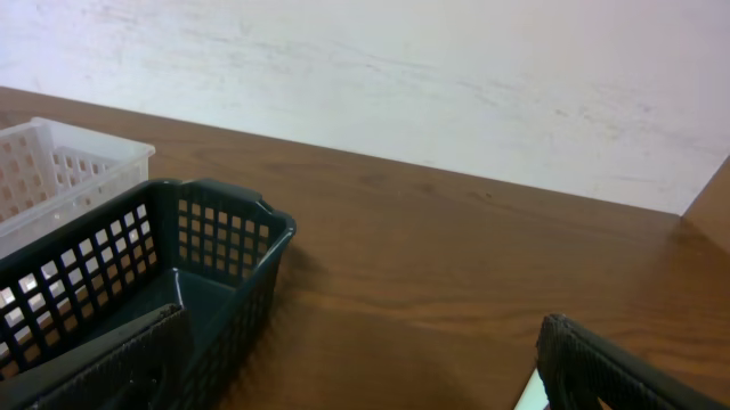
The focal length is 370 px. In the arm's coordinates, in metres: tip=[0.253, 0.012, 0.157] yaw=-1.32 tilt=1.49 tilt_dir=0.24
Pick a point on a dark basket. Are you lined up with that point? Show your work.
Dark basket: at (149, 289)
Where the gripper would land, going straight down: below the picture
Gap right in the picture ≈ -0.158 m
Gap up in the picture ≈ 0.164 m
Picture right, in the arm's axes = (cos(yaw), sin(yaw)) = (cos(-1.32), sin(-1.32)) = (0.248, -0.969)
Picture up, in the arm's axes = (-sin(yaw), cos(yaw)) = (0.969, 0.248)
Move = gap right × picture right + gap up × picture up = -0.158 × (0.248, -0.969) + 0.164 × (0.969, 0.248) = (0.120, 0.194) m
Target = tip + move = (0.253, 0.012) + (0.120, 0.194) = (0.373, 0.206) m
Length of the move = √(0.120² + 0.194²) = 0.228 m
Lined up (within 0.02 m)? 0.228 ≥ 0.02, so no
